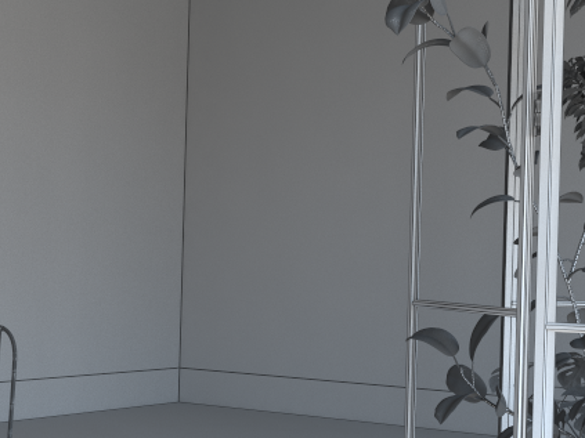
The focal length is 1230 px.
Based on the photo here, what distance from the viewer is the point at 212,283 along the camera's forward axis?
11.1m

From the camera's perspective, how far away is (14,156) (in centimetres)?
971

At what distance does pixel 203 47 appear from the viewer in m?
11.3

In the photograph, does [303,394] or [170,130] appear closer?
[303,394]

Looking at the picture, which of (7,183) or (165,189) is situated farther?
(165,189)

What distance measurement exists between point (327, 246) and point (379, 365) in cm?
112

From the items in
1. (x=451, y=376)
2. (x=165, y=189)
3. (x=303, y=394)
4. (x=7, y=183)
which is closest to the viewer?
(x=451, y=376)

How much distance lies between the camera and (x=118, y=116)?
10650mm

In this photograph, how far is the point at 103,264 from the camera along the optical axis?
10488mm

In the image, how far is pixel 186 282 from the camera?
1129 cm

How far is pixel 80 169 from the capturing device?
1029 centimetres

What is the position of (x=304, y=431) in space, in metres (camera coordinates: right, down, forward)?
(0.10, 1.64, 9.38)

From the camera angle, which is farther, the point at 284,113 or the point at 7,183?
the point at 284,113

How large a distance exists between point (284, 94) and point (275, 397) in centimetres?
264

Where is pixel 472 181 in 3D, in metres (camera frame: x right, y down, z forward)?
(1.42, -0.29, 9.63)

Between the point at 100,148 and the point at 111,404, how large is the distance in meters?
2.19

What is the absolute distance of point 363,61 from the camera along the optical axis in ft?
33.7

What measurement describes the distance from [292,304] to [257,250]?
606mm

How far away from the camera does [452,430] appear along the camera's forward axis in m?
9.62

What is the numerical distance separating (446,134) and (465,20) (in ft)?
3.01

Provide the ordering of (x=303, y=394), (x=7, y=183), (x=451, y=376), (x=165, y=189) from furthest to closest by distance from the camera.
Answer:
(x=165, y=189) → (x=303, y=394) → (x=7, y=183) → (x=451, y=376)

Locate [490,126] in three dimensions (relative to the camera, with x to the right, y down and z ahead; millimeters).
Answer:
(513, -240, 3171)

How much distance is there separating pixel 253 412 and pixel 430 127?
289 cm
